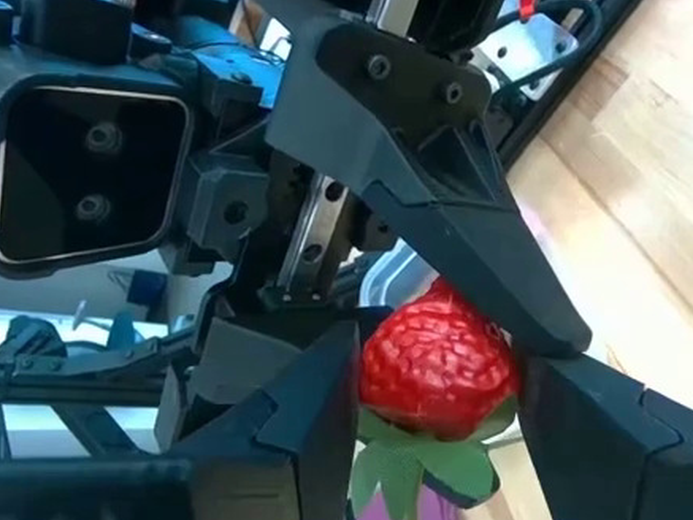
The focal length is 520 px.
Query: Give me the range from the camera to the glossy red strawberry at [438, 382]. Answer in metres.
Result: Approx. 0.086 metres
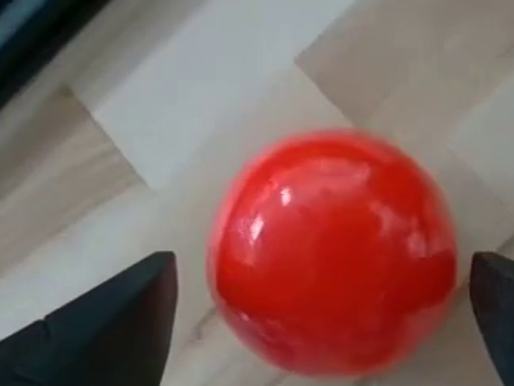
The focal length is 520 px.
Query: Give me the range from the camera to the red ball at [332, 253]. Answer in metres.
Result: Approx. 0.103 metres
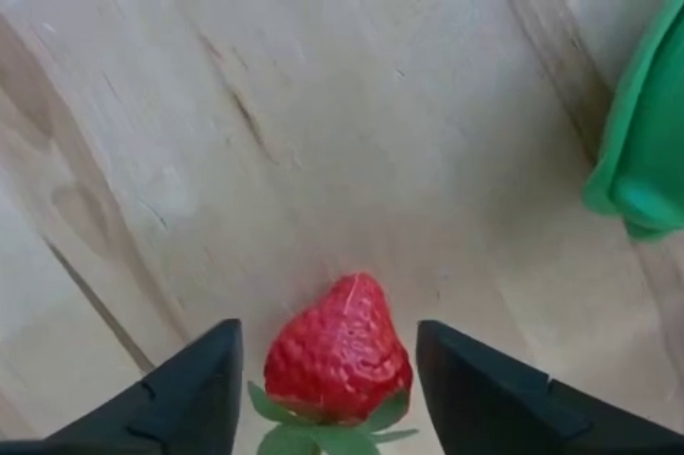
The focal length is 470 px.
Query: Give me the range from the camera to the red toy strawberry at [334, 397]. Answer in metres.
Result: Approx. 0.090 metres
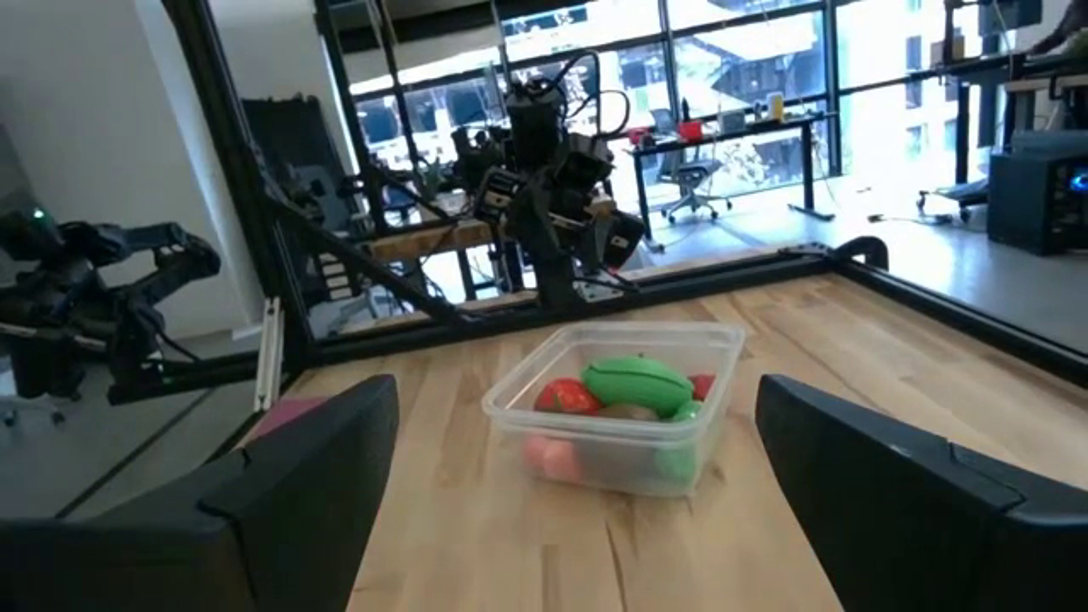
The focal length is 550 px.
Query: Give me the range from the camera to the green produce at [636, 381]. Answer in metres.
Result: Approx. 0.432 metres
